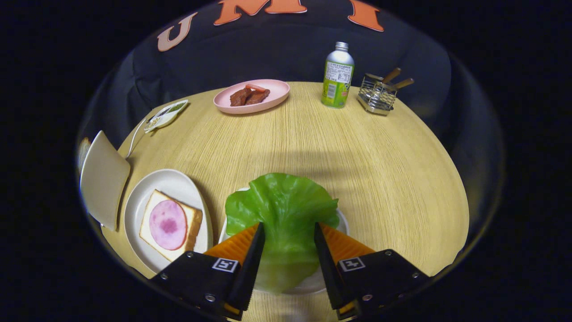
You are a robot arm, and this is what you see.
### the depth at the bottle at x=338, y=76 (centimetres)?
23.6 cm

### Distance of the round table at x=357, y=170 from camera < 15 cm?
no

### For my depth test, please say which of the pink plate at x=272, y=91 and the white tray at x=343, y=220 is the farther object.
the pink plate

### I need to know if point x=203, y=136 is closer than 10 cm to the camera.
no

